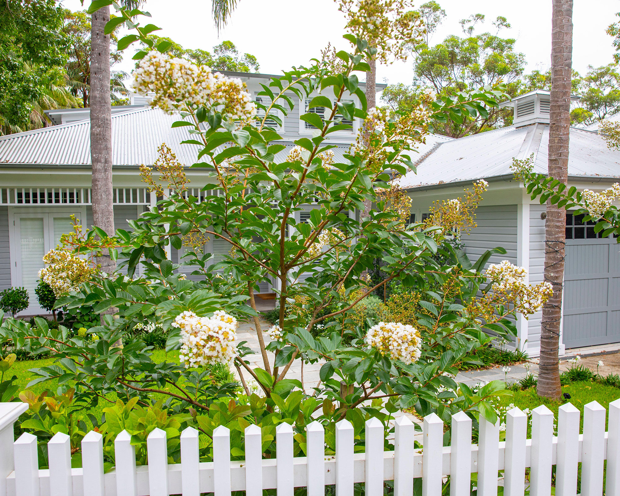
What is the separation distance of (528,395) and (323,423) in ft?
13.2

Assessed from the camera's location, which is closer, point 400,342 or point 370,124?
point 400,342

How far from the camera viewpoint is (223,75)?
1280 mm

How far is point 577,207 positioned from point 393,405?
19.4 ft

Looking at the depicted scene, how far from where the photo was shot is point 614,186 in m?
3.37

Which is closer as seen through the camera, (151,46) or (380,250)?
(151,46)

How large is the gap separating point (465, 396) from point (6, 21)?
30.4ft

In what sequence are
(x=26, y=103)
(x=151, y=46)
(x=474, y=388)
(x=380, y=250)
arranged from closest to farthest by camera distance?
(x=151, y=46), (x=380, y=250), (x=474, y=388), (x=26, y=103)

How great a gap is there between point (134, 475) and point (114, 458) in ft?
0.56

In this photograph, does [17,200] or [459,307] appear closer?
[459,307]

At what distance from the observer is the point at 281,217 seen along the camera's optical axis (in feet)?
6.28

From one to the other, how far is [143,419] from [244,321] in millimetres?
724

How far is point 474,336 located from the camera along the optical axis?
1997mm

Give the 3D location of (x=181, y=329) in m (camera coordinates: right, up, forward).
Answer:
(-0.38, -0.24, 1.24)

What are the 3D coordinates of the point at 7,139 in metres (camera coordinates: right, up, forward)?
(-6.50, 2.33, 9.04)

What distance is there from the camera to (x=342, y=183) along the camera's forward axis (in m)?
1.65

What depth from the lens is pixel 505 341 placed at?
2.62 m

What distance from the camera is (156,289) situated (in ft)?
5.57

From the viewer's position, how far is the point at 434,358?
2035mm

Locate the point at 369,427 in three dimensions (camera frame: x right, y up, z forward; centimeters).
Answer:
(20, -62, 144)

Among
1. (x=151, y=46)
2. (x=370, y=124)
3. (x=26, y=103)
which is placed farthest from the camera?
(x=26, y=103)

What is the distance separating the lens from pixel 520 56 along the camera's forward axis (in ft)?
69.2

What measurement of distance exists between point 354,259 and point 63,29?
34.4 ft
